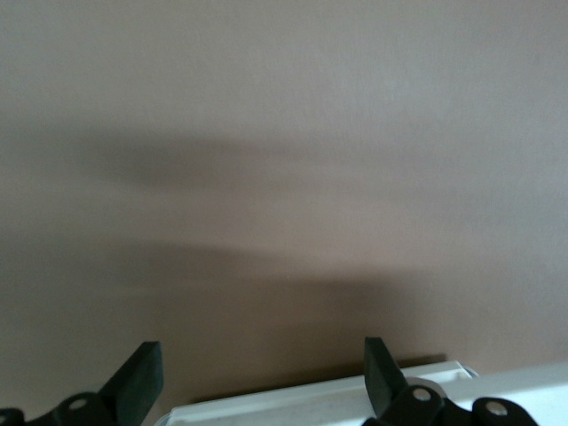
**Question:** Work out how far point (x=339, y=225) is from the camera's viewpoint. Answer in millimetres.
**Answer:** Approx. 265 mm

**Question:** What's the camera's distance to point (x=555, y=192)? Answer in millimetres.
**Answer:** Approx. 272 mm

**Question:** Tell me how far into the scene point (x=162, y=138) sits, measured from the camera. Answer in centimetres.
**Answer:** Approx. 23.7 cm

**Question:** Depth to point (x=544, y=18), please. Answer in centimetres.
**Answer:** Approx. 23.6 cm

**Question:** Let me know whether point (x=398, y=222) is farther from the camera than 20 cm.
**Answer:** Yes

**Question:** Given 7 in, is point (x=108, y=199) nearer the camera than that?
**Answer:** No

